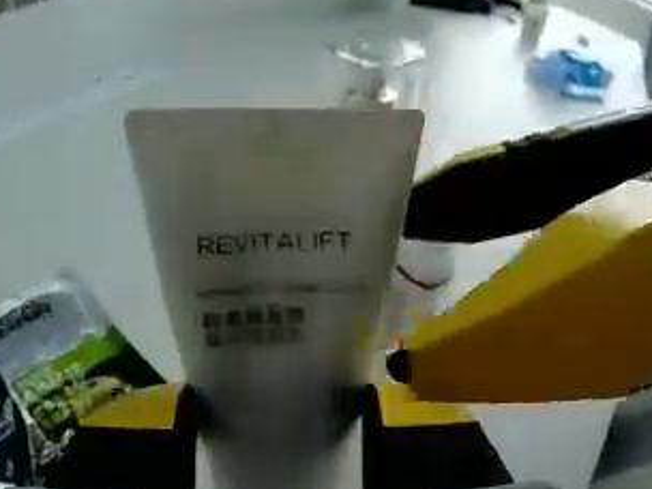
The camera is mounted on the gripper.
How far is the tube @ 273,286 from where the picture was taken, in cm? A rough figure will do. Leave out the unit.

9

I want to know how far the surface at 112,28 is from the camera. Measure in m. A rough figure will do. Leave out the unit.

0.63

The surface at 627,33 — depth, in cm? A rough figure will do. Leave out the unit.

155

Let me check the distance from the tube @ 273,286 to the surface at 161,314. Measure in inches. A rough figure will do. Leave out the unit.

8

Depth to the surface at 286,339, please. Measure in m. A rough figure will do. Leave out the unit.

0.10

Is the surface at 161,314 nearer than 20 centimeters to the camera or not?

No.

